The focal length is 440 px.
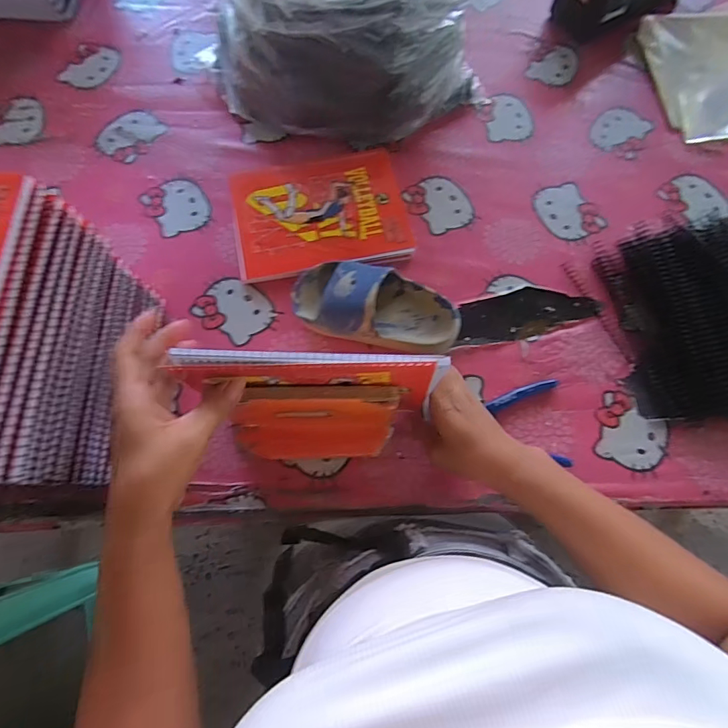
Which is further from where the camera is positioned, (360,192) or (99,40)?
(99,40)

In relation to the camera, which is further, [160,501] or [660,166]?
[660,166]

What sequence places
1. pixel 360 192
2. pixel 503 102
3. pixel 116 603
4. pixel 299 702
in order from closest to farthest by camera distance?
1. pixel 299 702
2. pixel 116 603
3. pixel 360 192
4. pixel 503 102

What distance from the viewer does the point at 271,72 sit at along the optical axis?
0.495 meters

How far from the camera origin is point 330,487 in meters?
0.438

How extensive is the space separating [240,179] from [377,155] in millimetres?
174

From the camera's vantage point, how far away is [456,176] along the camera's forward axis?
0.558 m

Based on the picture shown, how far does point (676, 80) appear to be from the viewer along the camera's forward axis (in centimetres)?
60.3

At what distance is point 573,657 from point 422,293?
14.34 inches

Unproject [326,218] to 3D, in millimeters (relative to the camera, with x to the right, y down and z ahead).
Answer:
(-45, -172, 522)

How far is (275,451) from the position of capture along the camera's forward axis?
0.444m

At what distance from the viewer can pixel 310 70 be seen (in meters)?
0.485

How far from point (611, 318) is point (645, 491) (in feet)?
0.604

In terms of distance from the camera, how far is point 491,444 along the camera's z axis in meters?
0.370

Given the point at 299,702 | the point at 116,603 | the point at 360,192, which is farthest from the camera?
the point at 360,192

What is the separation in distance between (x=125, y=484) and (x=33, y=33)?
28.15 inches

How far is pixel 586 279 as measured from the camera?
51.0 cm

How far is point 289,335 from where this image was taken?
487mm

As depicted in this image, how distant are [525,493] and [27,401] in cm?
36.4

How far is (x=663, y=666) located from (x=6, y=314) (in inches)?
15.03

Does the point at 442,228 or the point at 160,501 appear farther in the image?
the point at 442,228

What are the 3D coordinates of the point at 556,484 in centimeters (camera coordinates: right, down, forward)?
(15.3, 9.6, 35.4)

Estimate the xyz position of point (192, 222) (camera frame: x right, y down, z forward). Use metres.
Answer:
(-0.206, -0.170, 0.531)
